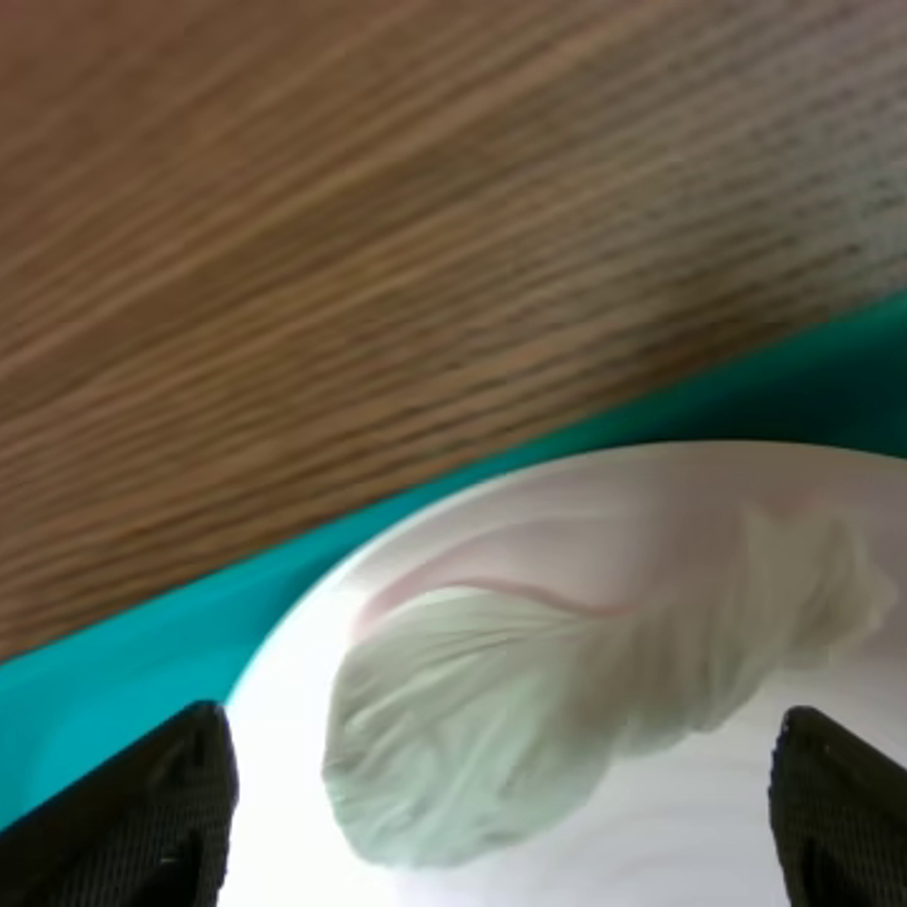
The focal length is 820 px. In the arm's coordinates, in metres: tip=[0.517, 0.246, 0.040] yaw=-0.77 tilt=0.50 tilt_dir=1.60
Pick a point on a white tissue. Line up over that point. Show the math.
White tissue: at (502, 691)
Going straight down, the gripper lands at: (560, 679)
Gap right in the image ≈ -0.009 m
Gap up in the image ≈ -0.003 m
Image right, in the arm's axes = (cos(yaw), sin(yaw)) = (cos(-0.77), sin(-0.77)) = (0.718, -0.696)
Image up, in the arm's axes = (-sin(yaw), cos(yaw)) = (0.696, 0.718)
Move = gap right × image right + gap up × image up = -0.009 × (0.718, -0.696) + (-0.003) × (0.696, 0.718) = (-0.009, 0.004) m
New position = tip + move = (0.517, 0.246) + (-0.009, 0.004) = (0.508, 0.250) m
Distance to move = √((-0.009)² + 0.004²) = 0.010 m
Lined up already (within 0.02 m)? 0.010 < 0.02, so yes
